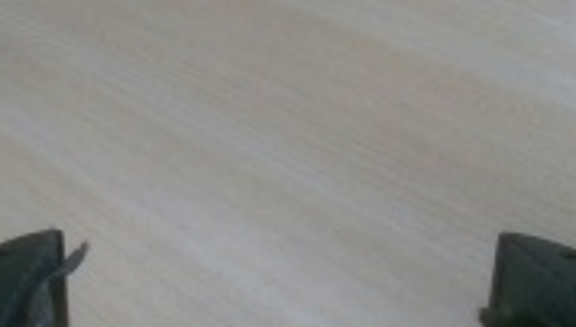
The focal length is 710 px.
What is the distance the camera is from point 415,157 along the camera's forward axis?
17.2cm

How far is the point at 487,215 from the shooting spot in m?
0.16

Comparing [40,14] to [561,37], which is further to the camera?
[40,14]

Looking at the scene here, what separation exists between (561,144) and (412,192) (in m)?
0.04

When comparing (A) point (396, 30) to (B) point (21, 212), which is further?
(A) point (396, 30)

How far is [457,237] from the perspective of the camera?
15.7cm

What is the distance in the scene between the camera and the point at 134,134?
0.609ft

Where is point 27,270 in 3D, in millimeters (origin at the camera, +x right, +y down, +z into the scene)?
(-32, 13, 84)

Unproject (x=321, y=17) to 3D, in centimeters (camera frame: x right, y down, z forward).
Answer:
(0.9, -4.1, 20.7)

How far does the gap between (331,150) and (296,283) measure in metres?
0.04

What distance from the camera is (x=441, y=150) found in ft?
0.57

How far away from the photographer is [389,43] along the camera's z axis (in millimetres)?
197

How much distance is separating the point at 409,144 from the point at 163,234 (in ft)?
0.21

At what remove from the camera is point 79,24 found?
0.713 ft

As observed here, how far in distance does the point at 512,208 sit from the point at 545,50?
0.167 ft

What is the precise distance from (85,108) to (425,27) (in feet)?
0.31

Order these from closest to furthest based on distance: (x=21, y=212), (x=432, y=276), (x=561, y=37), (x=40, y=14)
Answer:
(x=432, y=276) < (x=21, y=212) < (x=561, y=37) < (x=40, y=14)

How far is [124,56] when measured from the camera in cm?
20.5

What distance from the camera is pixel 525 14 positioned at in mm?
199

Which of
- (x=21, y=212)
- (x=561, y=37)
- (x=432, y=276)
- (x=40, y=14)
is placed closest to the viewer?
(x=432, y=276)

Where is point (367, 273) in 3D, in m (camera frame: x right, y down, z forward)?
(0.017, 0.024, 0.153)

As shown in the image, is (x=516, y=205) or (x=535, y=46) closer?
(x=516, y=205)
